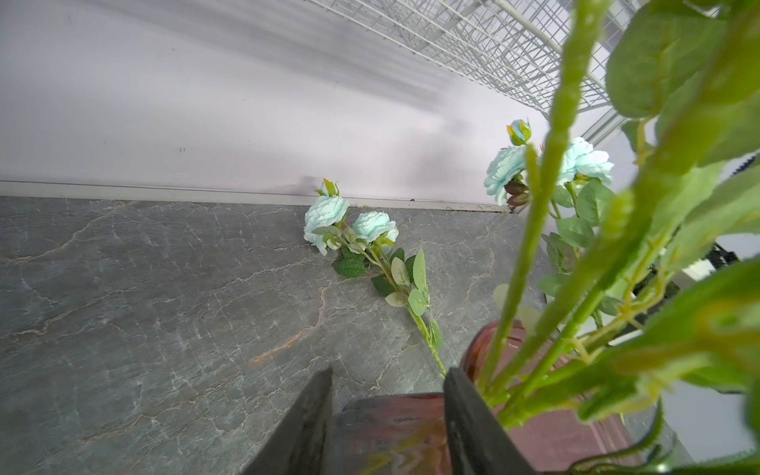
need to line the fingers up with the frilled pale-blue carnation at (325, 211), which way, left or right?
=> left
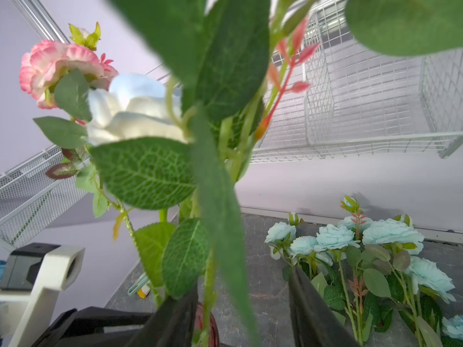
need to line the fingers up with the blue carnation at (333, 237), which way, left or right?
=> right
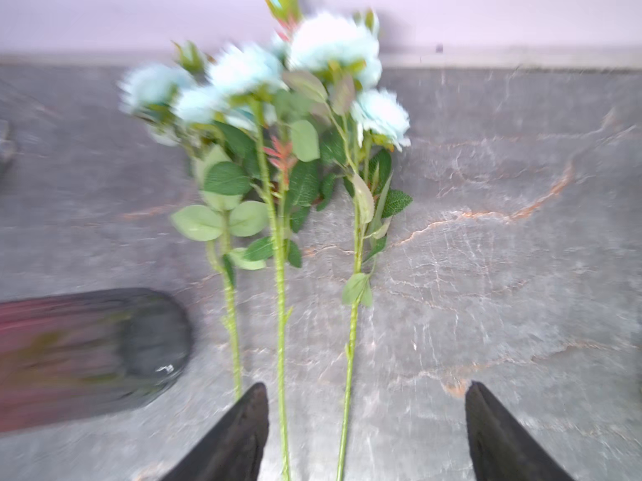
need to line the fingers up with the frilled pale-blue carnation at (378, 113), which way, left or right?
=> right
